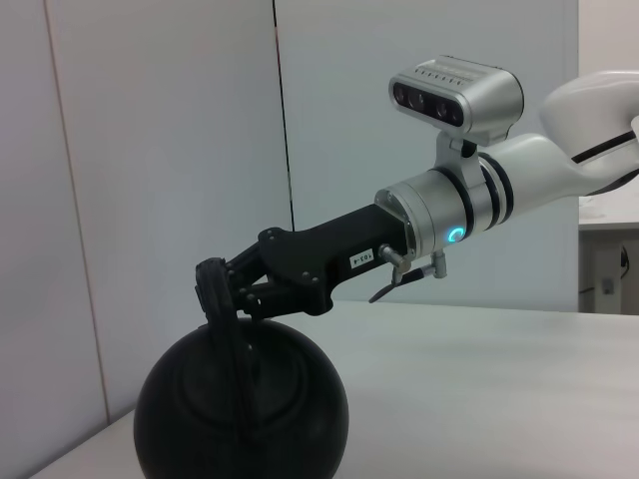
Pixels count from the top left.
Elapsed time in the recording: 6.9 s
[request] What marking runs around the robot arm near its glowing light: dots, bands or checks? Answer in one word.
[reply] Bands
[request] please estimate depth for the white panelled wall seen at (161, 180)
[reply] 25.8 in
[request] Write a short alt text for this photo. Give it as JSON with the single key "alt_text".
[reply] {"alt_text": "A silver and white robot arm with a black gripper and a mounted camera reaches over a round black object on a white table."}
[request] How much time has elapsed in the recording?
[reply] 6.9 seconds
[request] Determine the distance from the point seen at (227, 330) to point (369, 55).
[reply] 22.4 in
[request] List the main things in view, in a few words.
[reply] Robot arm, gripper, camera, round black object, white table, wall panels
